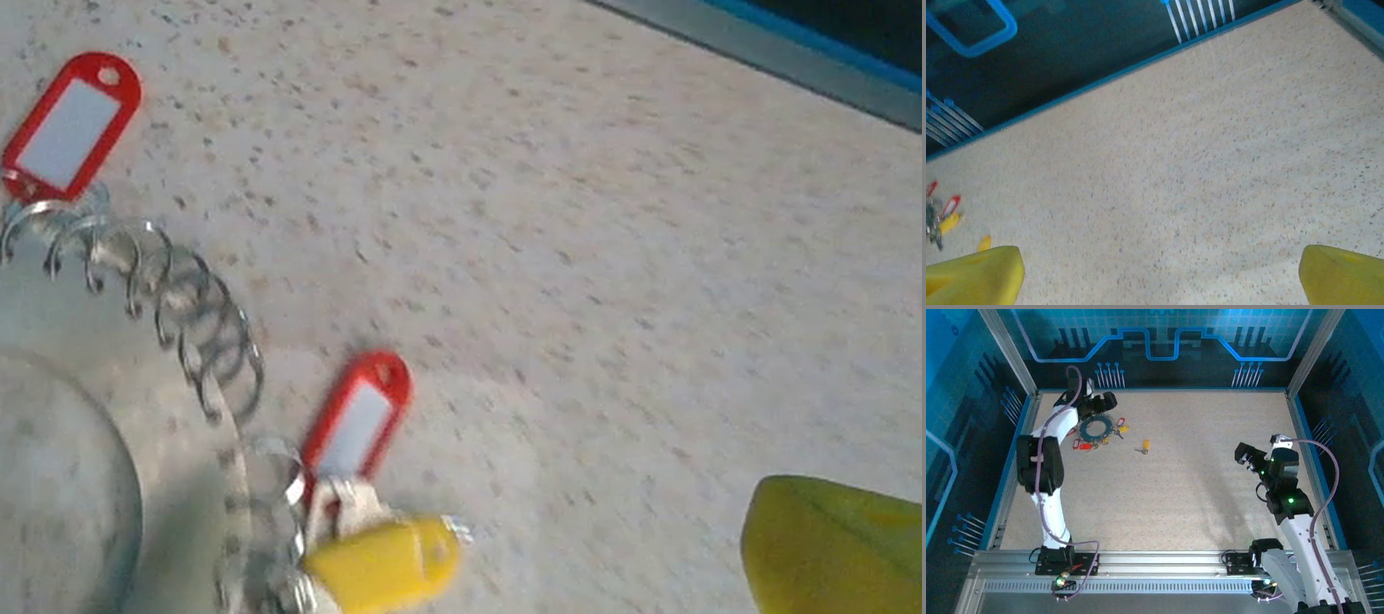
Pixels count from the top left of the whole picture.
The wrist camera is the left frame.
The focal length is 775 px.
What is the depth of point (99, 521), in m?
0.191
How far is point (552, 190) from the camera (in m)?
0.273
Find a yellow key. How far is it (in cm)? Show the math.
Location: (381, 567)
Edge pixels: (379, 525), (407, 610)
Apparent size = √((407 - 379)² + (610 - 525)²) = 89 px
Physical size ≈ 2.6 cm
Depth = focal length × physical size / apparent size = 775 × 2.6 / 89 = 22.6 cm
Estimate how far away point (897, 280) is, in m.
0.346
